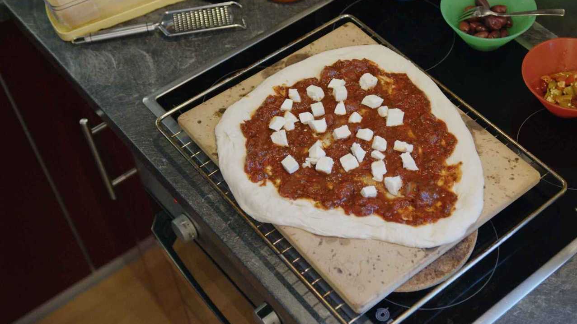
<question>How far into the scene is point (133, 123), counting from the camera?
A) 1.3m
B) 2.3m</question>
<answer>A) 1.3m</answer>
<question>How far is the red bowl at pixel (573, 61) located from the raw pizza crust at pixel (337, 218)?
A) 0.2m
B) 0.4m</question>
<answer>B) 0.4m</answer>
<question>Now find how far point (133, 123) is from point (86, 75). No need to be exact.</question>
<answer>0.1m</answer>
